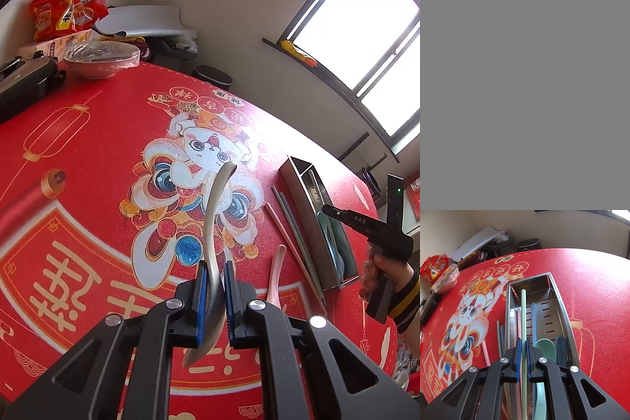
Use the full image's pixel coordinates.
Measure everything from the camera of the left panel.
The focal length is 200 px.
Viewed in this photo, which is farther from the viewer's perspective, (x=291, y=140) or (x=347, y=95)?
(x=347, y=95)

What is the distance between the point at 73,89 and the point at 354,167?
1.928m

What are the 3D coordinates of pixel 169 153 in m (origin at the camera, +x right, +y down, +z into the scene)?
(-0.064, -0.091, 0.308)

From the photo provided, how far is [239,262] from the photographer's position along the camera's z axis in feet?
0.842

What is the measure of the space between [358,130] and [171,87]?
145.2cm

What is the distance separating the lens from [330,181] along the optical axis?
513 mm

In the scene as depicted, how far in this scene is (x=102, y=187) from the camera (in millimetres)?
232

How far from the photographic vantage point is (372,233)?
0.680 ft

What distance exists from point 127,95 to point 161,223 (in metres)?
0.306

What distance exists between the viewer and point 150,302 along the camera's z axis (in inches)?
7.45

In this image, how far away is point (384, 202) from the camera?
157.2 centimetres

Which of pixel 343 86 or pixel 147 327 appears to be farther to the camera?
pixel 343 86

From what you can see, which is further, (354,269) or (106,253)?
(354,269)

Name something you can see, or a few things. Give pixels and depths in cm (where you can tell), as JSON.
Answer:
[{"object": "black lidded pan", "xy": [12, 90]}, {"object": "long steel utensil tray", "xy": [300, 181], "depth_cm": 35.0}, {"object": "wrapped bowl", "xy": [103, 61], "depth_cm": 28.2}, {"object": "pink spoon", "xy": [276, 275], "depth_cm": 26.0}, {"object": "white spoon", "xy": [208, 219]}]

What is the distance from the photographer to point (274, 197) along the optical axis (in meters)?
0.354

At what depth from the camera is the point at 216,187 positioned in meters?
0.139

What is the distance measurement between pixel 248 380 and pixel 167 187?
0.280 metres

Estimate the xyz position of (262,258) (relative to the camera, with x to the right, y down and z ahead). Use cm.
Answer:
(7.6, 6.9, 27.5)
